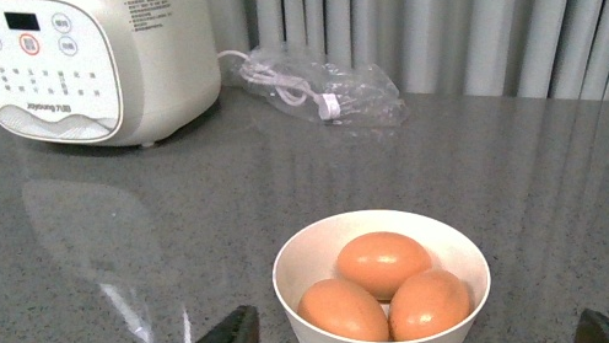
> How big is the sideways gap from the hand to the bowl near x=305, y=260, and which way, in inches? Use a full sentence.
The off-center distance of the bowl near x=305, y=260 from the gripper centerline is 1.9 inches to the left.
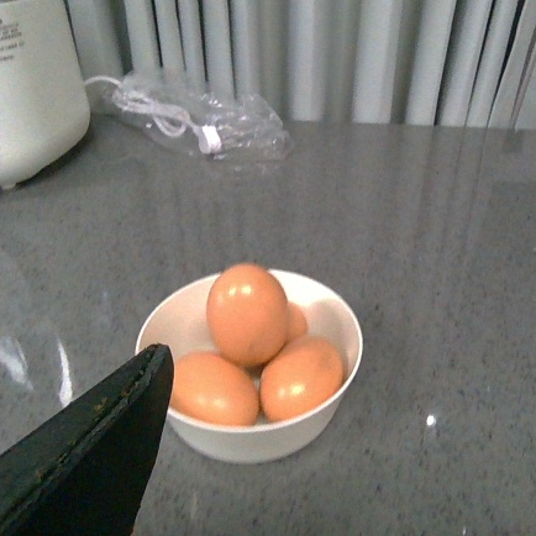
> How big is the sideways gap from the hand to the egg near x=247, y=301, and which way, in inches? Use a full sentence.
The off-center distance of the egg near x=247, y=301 from the gripper centerline is 1.8 inches to the left.
